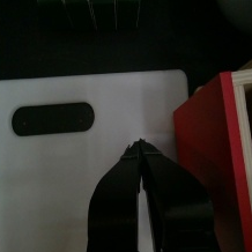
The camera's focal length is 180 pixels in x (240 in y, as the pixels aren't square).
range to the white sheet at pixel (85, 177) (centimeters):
17.7
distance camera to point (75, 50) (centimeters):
19.5
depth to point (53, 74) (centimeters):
19.1
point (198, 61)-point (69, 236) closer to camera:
point (69, 236)
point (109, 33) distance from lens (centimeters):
19.9
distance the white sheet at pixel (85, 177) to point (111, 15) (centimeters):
12.1
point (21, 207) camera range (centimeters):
17.3
